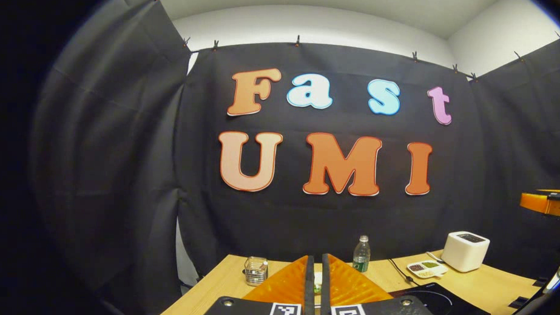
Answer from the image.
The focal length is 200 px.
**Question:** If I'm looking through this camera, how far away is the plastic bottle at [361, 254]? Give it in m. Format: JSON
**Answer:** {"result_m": 0.538}

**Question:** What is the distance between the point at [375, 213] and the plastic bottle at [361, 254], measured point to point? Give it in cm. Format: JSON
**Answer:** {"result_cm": 27.6}

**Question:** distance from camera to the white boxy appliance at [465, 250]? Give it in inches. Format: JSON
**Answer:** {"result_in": 13.5}

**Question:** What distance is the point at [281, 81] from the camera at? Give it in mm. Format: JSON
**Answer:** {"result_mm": 948}

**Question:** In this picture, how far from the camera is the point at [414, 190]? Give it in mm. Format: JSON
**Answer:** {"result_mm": 715}

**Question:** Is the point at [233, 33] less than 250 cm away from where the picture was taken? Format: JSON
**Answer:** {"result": true}

